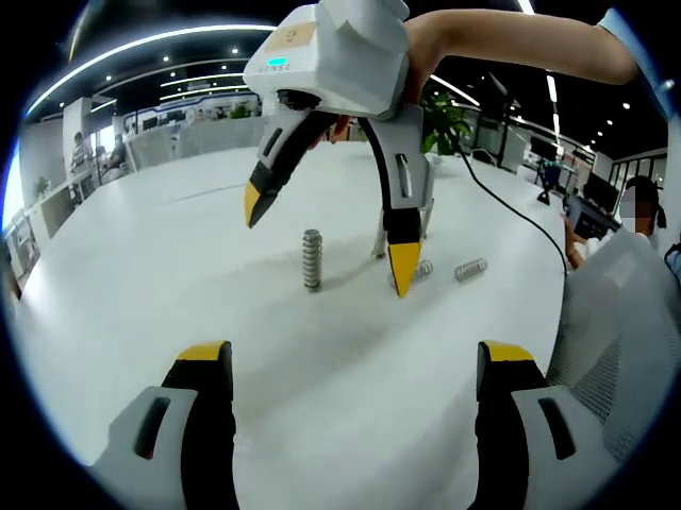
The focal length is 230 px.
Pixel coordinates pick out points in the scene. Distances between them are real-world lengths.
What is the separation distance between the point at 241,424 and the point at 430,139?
2.355 ft

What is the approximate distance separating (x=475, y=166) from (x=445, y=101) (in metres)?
0.739

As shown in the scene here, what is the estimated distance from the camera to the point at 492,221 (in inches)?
16.14

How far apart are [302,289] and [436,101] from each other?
65.4 centimetres

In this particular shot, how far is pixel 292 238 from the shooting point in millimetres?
278

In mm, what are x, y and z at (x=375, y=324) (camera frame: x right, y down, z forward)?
(21, 63, 179)

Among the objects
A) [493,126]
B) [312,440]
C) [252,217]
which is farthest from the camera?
[493,126]

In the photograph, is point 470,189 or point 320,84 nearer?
point 320,84

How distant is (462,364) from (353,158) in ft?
2.486

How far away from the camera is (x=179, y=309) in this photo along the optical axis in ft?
0.523

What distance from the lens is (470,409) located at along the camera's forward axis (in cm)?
11.1

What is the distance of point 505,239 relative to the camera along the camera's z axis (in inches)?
13.53

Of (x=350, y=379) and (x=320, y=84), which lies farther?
(x=350, y=379)

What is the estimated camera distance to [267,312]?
0.580ft

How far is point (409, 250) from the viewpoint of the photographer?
147 mm

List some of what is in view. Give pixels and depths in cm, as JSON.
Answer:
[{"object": "sprung pin", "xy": [313, 259], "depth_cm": 18.2}]

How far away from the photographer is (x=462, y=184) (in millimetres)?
658

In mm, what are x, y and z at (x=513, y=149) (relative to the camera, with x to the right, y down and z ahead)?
(3999, -2428, 4018)
